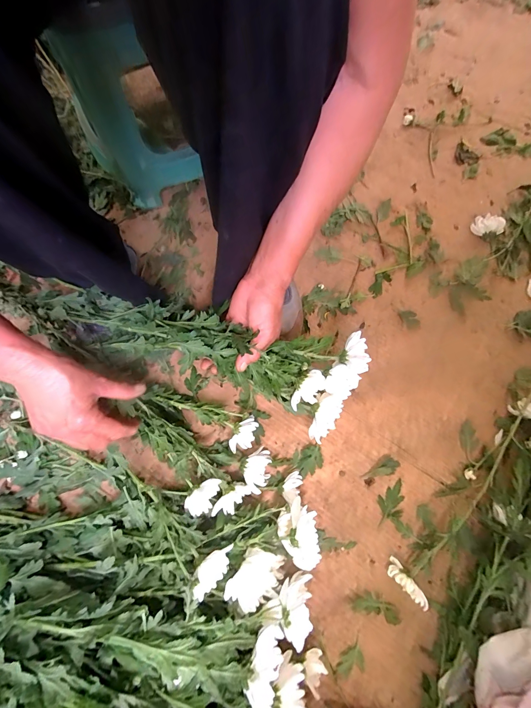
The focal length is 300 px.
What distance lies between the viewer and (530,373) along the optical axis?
45.8 cm

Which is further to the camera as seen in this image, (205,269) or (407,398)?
(205,269)

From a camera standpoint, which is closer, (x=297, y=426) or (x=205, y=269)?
(x=297, y=426)

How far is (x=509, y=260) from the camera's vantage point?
515 millimetres

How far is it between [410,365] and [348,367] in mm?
147

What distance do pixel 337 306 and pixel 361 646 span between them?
452 millimetres

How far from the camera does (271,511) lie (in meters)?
0.375

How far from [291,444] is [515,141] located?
0.722 meters

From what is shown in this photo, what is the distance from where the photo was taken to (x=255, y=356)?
0.384m

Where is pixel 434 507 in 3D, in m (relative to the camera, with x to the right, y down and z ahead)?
(0.230, 0.208, 0.413)

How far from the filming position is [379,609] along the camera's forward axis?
37.9 centimetres

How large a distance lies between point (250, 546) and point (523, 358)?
1.577 ft

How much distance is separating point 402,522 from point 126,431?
1.241ft

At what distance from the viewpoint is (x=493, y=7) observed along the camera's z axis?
0.729 m

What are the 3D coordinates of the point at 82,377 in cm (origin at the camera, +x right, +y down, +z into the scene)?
(-20.5, 2.7, 34.1)

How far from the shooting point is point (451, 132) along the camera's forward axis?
24.04 inches

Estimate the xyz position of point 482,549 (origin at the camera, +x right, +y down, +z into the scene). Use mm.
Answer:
(279, 252, 391)

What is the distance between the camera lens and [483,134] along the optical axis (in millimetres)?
603

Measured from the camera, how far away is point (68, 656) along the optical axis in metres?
0.301

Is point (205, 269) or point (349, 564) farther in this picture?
point (205, 269)

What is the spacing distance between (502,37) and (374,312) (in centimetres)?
80.4
